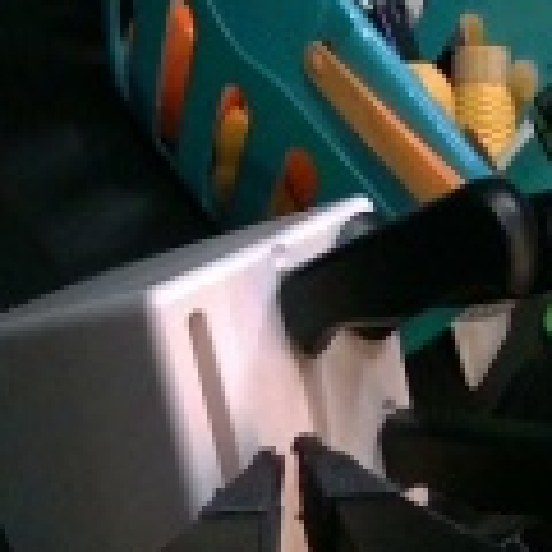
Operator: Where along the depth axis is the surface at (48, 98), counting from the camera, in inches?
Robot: about 13.0 inches
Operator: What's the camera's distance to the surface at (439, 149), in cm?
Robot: about 21.7 centimetres
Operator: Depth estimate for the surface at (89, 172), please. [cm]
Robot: about 32.1 centimetres
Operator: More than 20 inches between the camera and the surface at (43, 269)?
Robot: no
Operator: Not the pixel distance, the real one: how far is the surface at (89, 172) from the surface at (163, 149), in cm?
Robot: about 3.3 centimetres
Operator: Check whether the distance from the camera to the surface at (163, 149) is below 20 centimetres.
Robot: no
